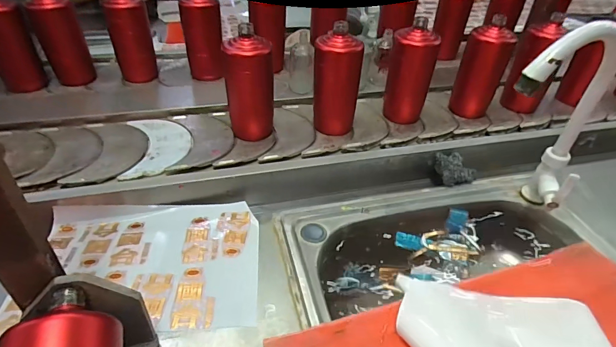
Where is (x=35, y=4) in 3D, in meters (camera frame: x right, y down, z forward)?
(-0.541, -0.336, 0.741)

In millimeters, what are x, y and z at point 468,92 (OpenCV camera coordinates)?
(324, -164, 750)

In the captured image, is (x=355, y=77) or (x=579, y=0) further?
(x=579, y=0)

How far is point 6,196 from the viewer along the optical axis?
0.270m

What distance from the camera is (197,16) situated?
0.772 m

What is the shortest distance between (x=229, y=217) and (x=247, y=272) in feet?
0.365

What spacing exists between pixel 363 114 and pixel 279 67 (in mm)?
257

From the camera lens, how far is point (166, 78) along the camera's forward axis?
858 mm

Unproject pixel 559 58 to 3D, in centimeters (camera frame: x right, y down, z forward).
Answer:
(27.4, -12.5, 40.7)

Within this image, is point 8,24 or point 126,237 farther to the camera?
point 8,24

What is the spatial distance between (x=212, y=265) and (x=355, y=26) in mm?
1039

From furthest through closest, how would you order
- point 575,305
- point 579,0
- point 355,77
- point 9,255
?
point 579,0
point 355,77
point 575,305
point 9,255

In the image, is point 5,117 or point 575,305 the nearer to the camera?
point 575,305

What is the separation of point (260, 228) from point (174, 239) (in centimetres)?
12.1

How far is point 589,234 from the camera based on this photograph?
0.569 metres

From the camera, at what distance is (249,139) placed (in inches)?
27.21

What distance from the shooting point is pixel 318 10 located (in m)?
0.878

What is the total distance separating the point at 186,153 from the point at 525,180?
0.591m

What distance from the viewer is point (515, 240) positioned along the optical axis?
634mm

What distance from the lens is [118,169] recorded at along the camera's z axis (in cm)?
60.6

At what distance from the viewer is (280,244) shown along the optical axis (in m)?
0.532

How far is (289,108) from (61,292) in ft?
1.744

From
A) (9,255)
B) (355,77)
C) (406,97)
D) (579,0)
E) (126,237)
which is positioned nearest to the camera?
(9,255)
